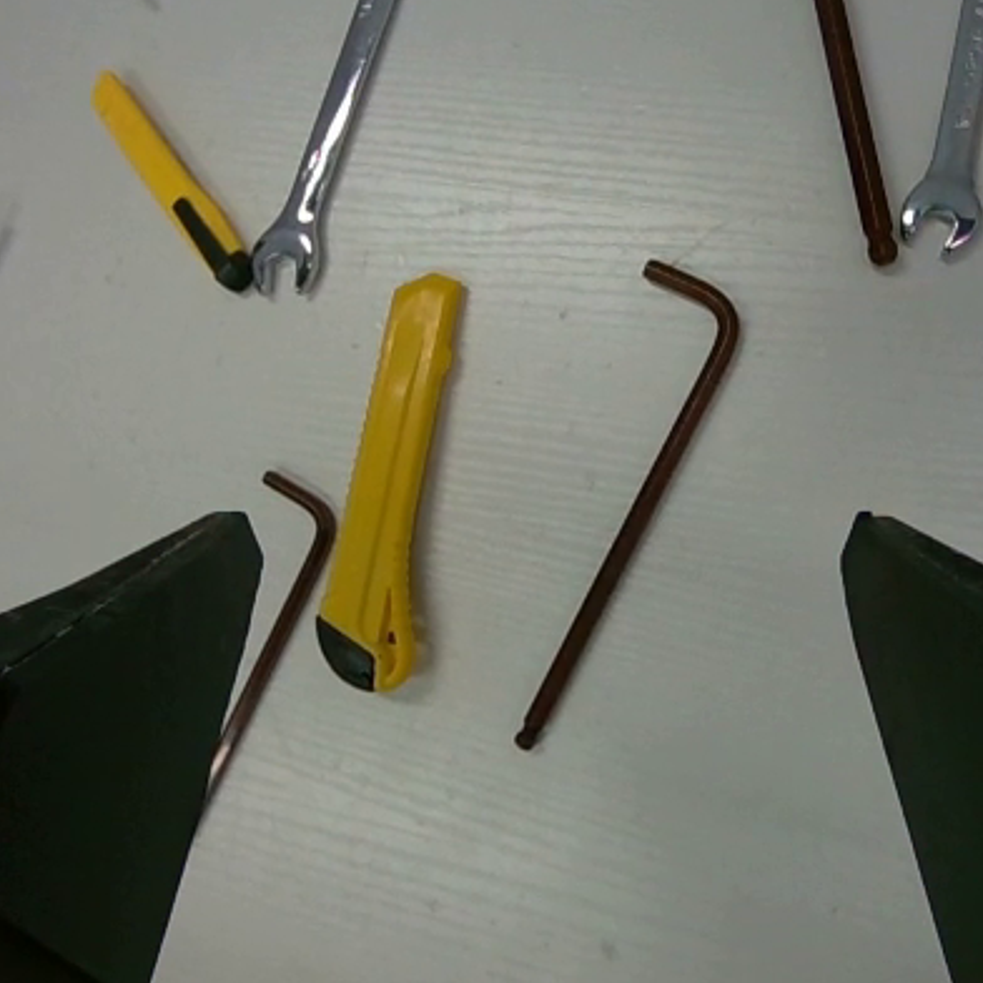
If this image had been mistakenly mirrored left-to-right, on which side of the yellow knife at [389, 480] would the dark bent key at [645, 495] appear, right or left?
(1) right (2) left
2

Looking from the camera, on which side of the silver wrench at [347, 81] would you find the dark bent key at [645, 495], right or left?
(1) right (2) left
1

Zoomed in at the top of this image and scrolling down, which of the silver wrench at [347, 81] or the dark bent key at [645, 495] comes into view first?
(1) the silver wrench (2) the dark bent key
1

